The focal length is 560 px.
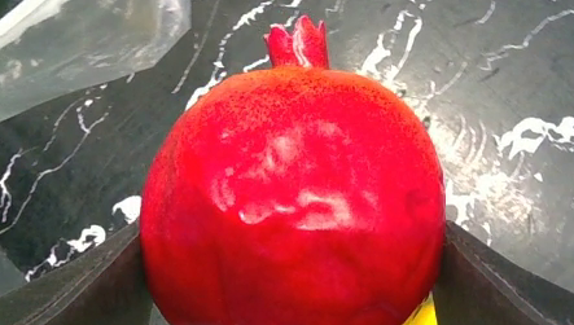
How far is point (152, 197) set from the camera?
0.399ft

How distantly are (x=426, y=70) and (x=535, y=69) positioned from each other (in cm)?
5.8

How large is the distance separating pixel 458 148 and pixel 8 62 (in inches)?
8.73

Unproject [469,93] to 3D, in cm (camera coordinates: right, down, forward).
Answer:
(10.0, -3.8, 30.5)

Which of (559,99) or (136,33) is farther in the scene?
(559,99)

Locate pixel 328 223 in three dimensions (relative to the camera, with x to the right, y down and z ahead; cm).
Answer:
(0.8, 1.1, 10.5)

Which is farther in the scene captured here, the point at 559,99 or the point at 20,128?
the point at 20,128

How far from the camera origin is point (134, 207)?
335 mm

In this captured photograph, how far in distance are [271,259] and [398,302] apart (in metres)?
0.029

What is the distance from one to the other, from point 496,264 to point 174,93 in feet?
0.841

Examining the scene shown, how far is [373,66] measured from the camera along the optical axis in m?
0.315

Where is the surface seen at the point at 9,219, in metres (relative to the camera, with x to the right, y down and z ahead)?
(-0.170, 0.035, 0.348)

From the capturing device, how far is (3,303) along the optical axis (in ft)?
0.299

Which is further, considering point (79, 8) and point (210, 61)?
point (210, 61)

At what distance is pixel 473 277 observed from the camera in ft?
0.357

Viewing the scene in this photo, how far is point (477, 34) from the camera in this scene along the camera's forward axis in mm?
306

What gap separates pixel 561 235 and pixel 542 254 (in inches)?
0.57

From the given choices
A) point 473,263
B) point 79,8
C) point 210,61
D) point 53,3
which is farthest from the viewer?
point 210,61

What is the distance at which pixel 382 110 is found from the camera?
4.75 inches

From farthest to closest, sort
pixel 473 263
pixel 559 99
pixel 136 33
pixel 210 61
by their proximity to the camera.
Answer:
pixel 210 61 > pixel 559 99 > pixel 136 33 > pixel 473 263

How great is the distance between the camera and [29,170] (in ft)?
1.137

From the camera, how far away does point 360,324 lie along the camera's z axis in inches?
4.32
